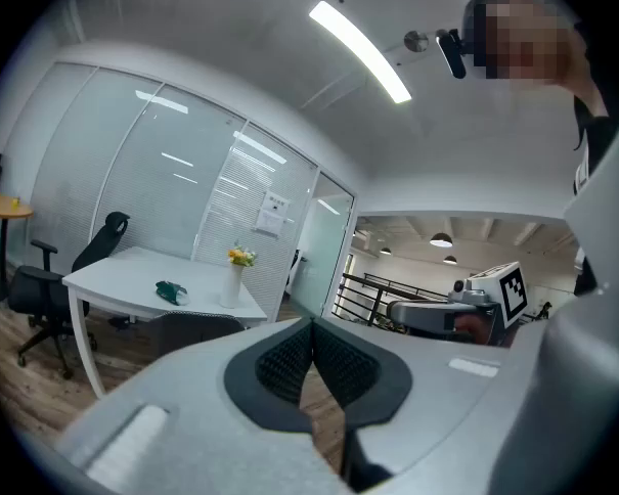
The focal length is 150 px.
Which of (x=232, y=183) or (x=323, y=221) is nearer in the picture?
(x=232, y=183)

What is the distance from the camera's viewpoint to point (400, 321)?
0.149 metres

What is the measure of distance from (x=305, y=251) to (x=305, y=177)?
5.345 ft

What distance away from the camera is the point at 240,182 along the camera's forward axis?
1.527m

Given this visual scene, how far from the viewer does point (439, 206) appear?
1.681 meters

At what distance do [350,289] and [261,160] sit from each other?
2.456 meters

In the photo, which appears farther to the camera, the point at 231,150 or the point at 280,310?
the point at 280,310

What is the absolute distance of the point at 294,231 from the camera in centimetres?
202.3

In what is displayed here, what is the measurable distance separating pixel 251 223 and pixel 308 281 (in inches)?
70.28

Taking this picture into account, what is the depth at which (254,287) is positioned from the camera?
70.14 inches

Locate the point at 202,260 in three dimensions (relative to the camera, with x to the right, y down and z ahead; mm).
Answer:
(-1098, 135, 1390)

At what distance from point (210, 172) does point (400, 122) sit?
2869 mm

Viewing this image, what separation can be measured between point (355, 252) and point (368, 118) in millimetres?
3028

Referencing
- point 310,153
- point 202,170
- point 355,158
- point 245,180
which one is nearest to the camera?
point 202,170

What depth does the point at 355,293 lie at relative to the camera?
2.616 meters

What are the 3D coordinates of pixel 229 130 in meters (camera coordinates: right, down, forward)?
(-0.885, -1.293, 1.335)

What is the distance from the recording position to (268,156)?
5.469 ft

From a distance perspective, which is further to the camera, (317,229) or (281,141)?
(317,229)

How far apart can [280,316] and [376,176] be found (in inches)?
121.15

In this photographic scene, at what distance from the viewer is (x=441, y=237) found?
2.758 metres

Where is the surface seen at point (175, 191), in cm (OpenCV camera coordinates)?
(-128.1, -52.7, 114.5)

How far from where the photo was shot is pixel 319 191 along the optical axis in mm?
2597

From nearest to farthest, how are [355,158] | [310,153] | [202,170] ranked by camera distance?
[202,170], [310,153], [355,158]
